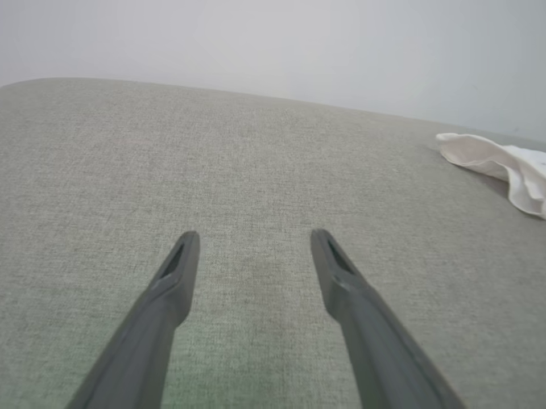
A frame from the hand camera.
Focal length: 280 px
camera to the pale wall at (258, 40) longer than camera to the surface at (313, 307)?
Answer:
yes
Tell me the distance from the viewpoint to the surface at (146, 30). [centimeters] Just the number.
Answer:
41.6
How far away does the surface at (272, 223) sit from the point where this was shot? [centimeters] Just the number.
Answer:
18.6
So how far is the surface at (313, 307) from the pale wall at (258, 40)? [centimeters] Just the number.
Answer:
43.1
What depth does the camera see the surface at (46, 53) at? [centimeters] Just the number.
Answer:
41.6
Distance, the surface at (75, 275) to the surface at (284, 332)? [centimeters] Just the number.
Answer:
11.3
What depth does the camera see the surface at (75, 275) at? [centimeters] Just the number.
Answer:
14.1
